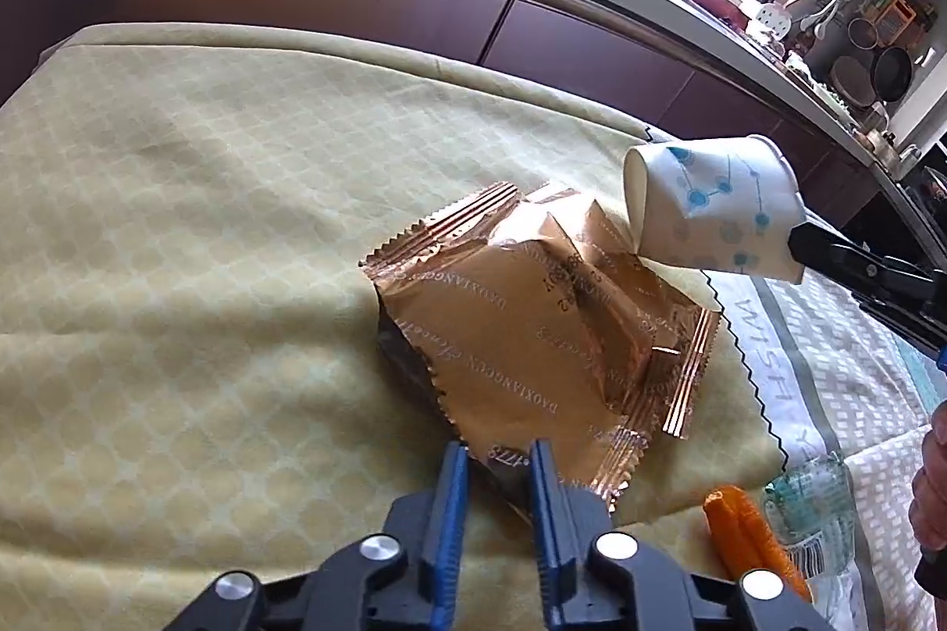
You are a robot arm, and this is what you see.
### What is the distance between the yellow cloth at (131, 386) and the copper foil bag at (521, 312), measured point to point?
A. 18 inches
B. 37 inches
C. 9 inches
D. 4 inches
D.

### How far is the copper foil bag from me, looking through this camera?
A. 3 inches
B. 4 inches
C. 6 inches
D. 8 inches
C.

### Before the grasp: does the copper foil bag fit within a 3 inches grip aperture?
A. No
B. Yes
A.

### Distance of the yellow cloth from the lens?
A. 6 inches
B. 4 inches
B.

